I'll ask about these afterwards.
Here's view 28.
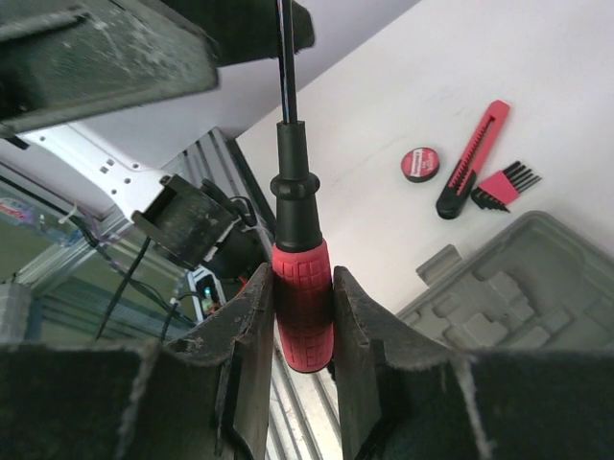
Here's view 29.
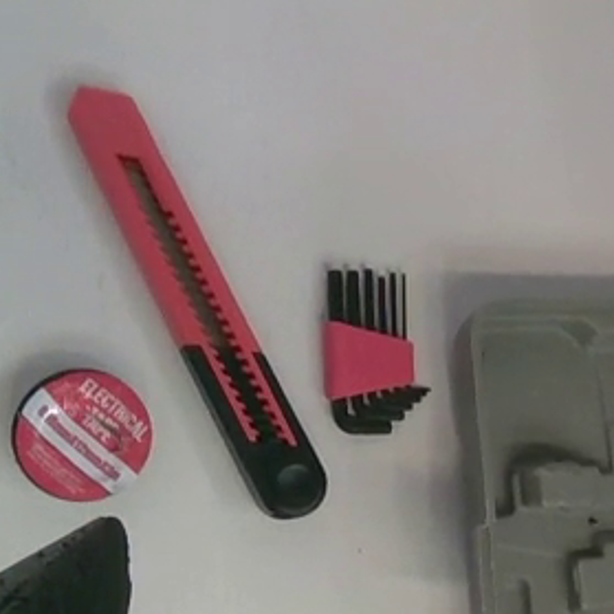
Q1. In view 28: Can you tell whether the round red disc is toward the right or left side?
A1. right

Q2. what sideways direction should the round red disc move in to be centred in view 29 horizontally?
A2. right

